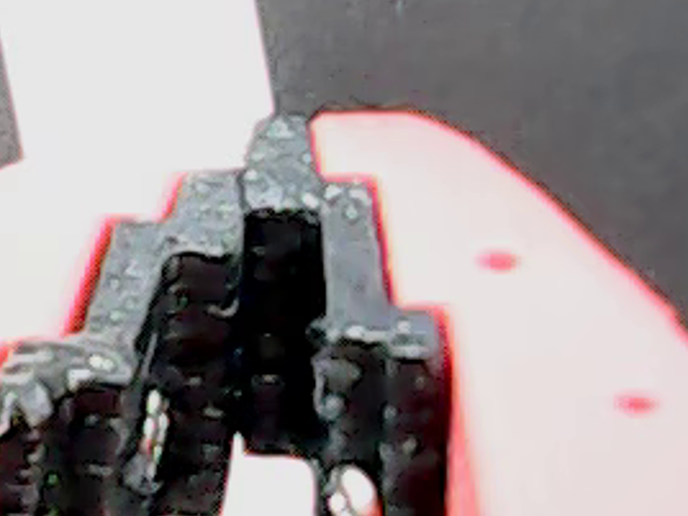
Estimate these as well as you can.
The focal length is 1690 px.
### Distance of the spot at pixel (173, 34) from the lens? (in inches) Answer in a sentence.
The distance between the lens and the spot at pixel (173, 34) is 3.6 inches.

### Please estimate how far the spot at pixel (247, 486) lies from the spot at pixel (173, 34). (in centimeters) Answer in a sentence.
From the spot at pixel (247, 486) to the spot at pixel (173, 34) it is 2.5 centimeters.

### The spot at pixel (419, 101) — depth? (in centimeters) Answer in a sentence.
The spot at pixel (419, 101) is at a depth of 9.1 centimeters.

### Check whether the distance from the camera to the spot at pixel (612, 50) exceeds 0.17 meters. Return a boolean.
false

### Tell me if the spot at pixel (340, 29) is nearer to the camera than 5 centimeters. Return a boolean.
false

